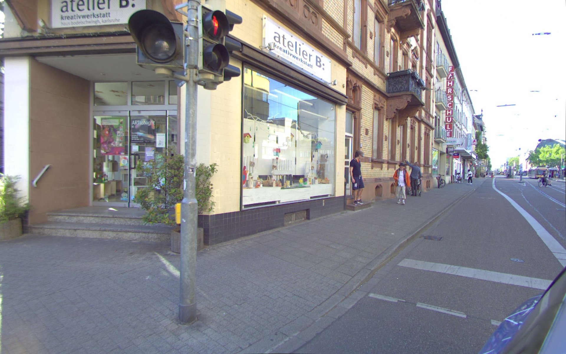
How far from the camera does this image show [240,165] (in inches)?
246

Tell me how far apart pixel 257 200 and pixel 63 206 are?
13.2ft

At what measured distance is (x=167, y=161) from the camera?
431cm

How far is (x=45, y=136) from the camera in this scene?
5671mm

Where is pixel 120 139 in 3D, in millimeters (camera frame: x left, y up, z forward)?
(3612, 741, 6667)

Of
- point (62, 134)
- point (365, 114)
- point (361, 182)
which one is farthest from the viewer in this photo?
point (365, 114)

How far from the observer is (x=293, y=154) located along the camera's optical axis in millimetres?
8167

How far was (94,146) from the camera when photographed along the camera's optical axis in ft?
22.0

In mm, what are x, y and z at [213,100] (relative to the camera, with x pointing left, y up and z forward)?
(1118, 1187, 4957)

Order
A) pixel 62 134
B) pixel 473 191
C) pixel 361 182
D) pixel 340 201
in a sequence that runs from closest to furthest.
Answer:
pixel 62 134 < pixel 340 201 < pixel 361 182 < pixel 473 191

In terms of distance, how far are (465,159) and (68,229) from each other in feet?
174

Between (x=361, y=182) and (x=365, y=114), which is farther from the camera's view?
(x=365, y=114)

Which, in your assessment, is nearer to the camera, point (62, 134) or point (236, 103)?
point (236, 103)

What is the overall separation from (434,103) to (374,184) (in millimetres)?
15508

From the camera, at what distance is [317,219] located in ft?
24.6

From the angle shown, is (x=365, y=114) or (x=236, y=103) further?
(x=365, y=114)

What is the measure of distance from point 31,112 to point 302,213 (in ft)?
19.5

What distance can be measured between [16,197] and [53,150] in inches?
40.7

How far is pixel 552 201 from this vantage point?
1465 cm

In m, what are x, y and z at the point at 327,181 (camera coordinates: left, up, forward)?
(-1.44, -0.22, 8.67)

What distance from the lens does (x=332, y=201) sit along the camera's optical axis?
863 centimetres

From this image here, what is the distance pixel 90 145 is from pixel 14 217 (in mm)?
2805

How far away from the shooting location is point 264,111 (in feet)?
36.0
